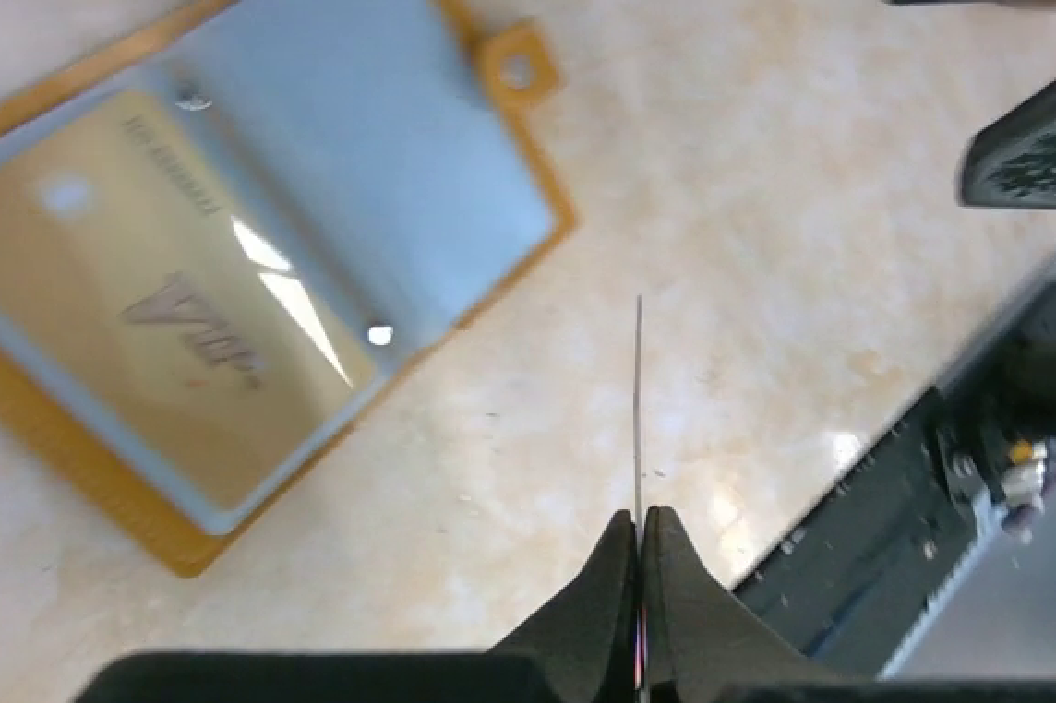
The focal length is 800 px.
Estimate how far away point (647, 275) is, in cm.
29.8
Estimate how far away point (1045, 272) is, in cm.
54.3
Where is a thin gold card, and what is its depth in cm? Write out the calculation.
Location: (96, 237)
Edges: (68, 371), (244, 208)
Apparent span = √((244 - 68)² + (371 - 208)²) = 240 px
Actual span ≈ 5.3 cm
Depth = focal length × actual span / apparent span = 800 × 5.3 / 240 = 17.7 cm
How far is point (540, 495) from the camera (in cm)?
27.5
